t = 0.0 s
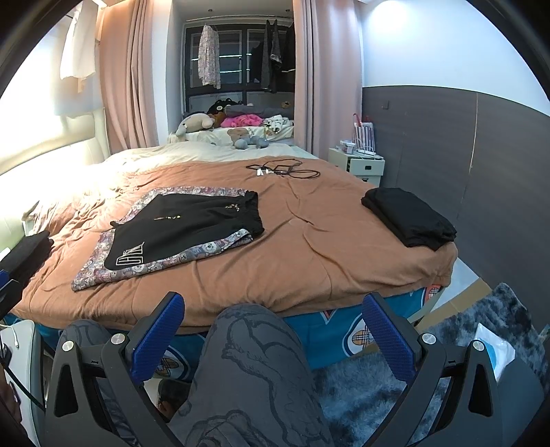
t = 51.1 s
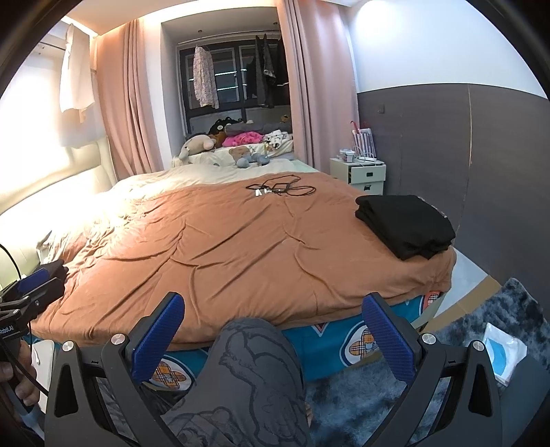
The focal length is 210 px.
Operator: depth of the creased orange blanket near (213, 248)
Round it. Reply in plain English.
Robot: The creased orange blanket near (213, 248) sits about 0.57 m away.
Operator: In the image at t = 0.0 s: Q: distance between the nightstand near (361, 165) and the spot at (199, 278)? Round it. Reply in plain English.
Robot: My estimate is 1.72 m.
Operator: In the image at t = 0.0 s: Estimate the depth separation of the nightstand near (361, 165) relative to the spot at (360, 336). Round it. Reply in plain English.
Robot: 1.24 m more distance.
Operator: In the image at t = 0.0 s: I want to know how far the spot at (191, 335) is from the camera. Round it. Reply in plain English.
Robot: Roughly 0.35 m.
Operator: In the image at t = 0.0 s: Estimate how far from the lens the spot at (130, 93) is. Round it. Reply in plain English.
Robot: Its depth is about 1.18 m.
